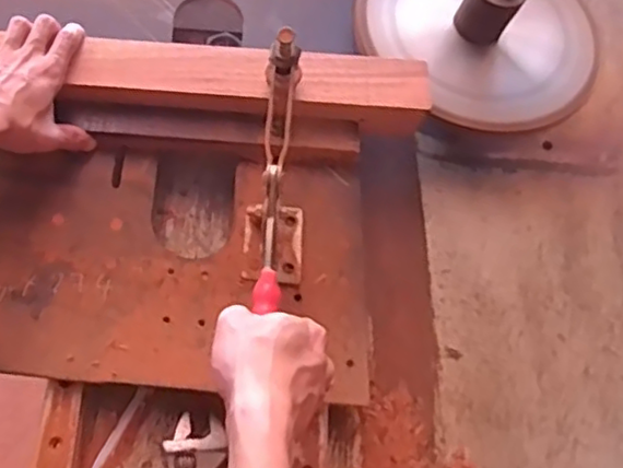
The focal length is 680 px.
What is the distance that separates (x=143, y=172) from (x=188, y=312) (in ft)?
0.455

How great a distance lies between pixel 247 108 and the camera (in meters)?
0.630

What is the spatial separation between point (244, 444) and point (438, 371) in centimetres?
29.3

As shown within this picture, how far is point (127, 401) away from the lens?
0.618 m

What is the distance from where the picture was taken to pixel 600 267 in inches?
29.43

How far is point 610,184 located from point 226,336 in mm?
478

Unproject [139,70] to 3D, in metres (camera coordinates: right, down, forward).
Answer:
(-0.162, -0.153, 0.611)

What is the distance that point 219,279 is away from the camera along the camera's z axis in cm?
61.3

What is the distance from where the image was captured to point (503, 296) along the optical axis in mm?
721

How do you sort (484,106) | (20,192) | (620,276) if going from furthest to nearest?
1. (620,276)
2. (484,106)
3. (20,192)

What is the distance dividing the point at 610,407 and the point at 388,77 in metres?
0.348

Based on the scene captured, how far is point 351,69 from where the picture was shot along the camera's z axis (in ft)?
2.120

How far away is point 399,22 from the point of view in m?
0.713

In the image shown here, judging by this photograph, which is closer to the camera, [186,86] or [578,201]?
[186,86]

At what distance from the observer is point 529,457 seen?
0.675m

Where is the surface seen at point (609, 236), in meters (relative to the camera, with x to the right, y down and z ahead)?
(0.282, -0.006, 0.757)

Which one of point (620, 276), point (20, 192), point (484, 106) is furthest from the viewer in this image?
point (620, 276)

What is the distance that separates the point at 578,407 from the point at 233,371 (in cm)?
36.5

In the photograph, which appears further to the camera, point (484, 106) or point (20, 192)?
point (484, 106)

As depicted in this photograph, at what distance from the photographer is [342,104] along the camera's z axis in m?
0.640

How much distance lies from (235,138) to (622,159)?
41.8 cm

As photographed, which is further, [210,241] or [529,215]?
[529,215]

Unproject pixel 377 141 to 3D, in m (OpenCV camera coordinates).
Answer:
(0.065, -0.100, 0.740)
